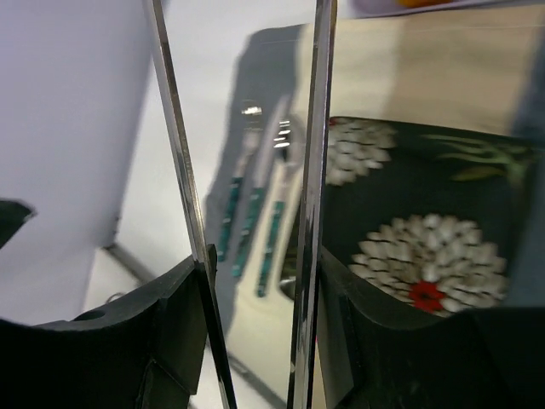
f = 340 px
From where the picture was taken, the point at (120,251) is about 0.652 m away.
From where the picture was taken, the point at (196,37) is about 0.534 m away.
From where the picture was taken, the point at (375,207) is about 0.313 m away.
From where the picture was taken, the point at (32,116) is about 0.560 m away.
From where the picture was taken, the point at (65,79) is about 0.577 m away.
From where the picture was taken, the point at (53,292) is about 0.672 m away.
